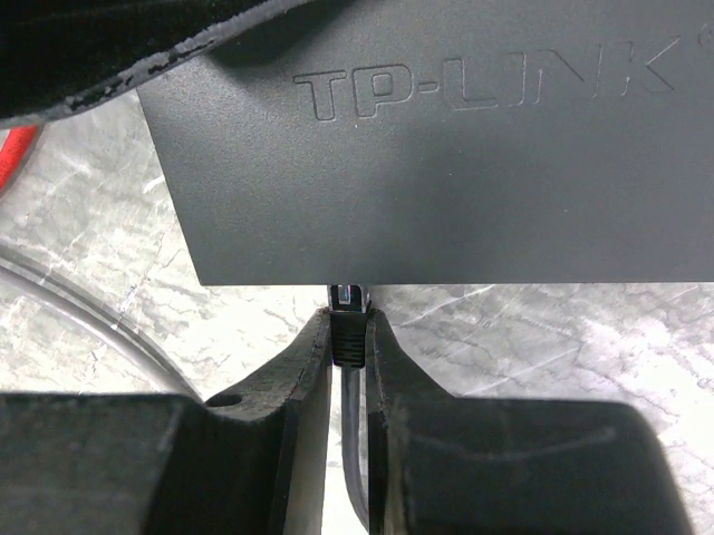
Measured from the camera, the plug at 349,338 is 5.5 in away.
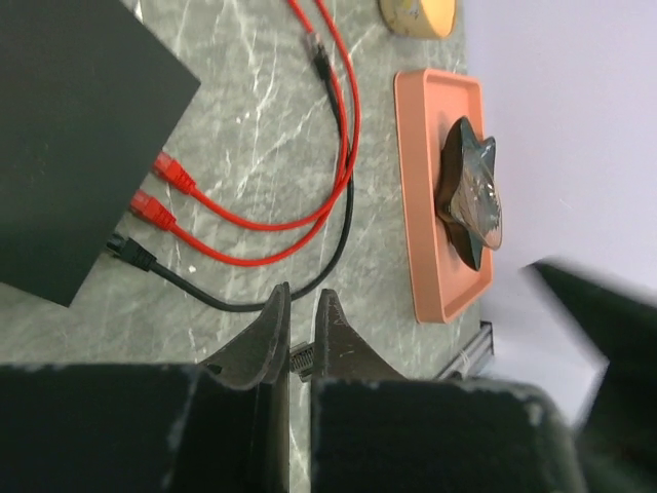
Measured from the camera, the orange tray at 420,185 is 19.9 in away.
